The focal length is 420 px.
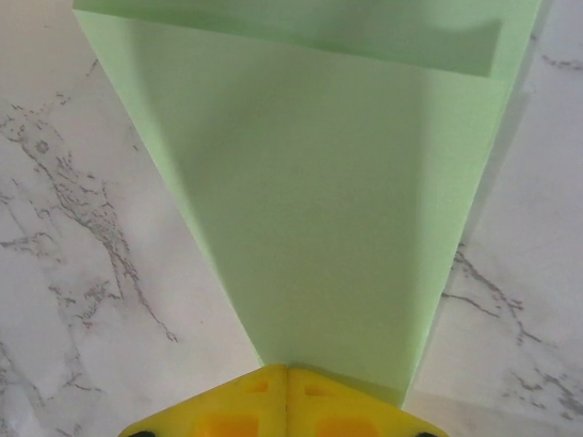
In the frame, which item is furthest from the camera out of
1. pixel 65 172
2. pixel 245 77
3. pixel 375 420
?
pixel 65 172

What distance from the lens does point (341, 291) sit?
0.085 m

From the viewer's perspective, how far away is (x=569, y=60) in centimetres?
6.6

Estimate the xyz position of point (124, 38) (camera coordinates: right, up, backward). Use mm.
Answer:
(-42, 45, -105)

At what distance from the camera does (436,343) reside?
0.078 meters

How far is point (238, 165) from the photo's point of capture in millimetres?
92

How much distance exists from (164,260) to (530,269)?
0.082m

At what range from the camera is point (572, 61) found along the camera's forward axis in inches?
2.57

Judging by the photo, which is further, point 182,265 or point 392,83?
point 182,265

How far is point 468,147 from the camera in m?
0.072

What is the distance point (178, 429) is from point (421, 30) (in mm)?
77

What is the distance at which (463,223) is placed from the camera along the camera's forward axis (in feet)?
0.244

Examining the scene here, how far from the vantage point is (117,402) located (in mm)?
121

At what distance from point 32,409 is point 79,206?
3.09 inches

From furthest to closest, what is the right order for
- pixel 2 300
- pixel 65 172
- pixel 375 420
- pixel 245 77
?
1. pixel 2 300
2. pixel 65 172
3. pixel 245 77
4. pixel 375 420

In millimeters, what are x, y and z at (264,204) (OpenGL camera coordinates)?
(-6, 3, -90)

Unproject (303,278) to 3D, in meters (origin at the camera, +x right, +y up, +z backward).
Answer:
(0.002, -0.013, -0.088)

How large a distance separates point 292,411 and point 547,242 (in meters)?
0.051

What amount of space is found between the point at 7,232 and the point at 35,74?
5.3cm

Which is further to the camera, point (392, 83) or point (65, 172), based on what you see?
point (65, 172)

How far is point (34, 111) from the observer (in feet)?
0.412

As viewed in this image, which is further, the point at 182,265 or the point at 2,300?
the point at 2,300
